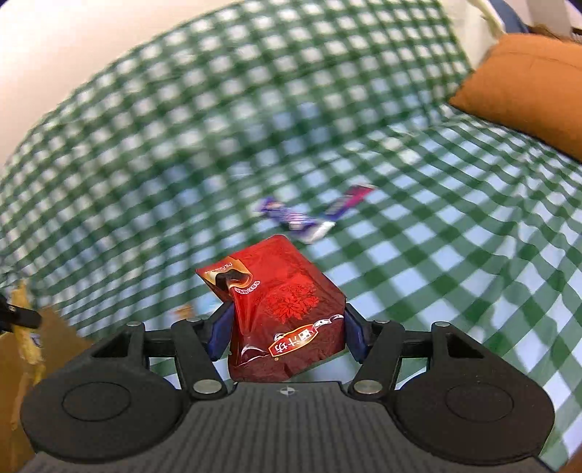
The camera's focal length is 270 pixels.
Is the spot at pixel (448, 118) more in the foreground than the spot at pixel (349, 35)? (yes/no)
no
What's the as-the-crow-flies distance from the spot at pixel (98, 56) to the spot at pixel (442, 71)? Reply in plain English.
94 centimeters or so.
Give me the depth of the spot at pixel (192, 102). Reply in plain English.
50 centimeters from the camera.
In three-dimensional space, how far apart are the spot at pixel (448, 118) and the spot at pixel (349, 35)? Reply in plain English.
Approximately 33 centimeters.
